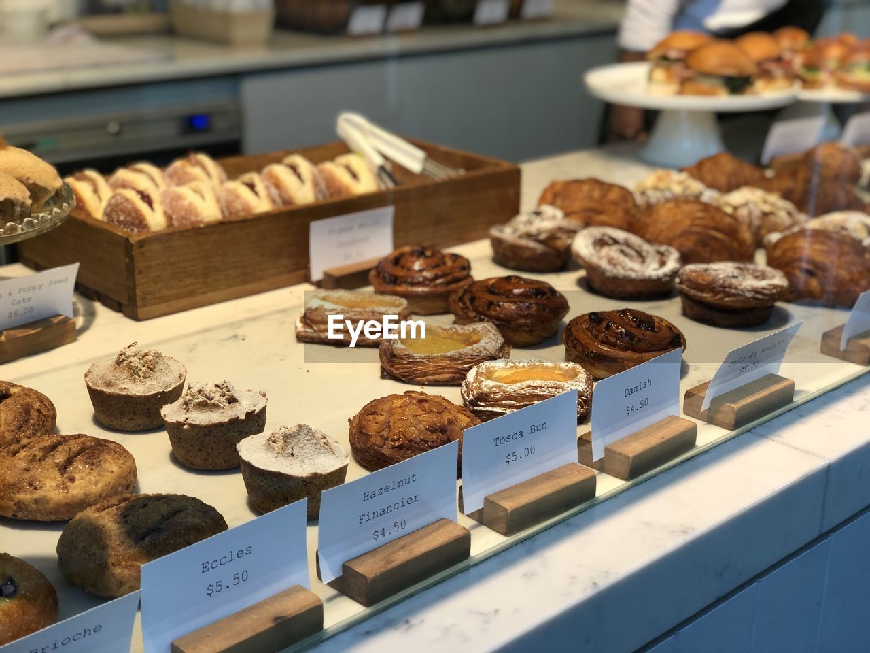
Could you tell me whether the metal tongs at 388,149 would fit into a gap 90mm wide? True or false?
true
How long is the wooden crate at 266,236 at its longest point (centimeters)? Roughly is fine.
approx. 40cm
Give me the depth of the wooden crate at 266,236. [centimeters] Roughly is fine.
approx. 126cm
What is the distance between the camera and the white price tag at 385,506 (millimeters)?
approx. 904mm
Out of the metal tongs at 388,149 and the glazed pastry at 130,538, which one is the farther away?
the metal tongs
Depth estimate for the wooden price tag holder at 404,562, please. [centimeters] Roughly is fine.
approx. 90cm
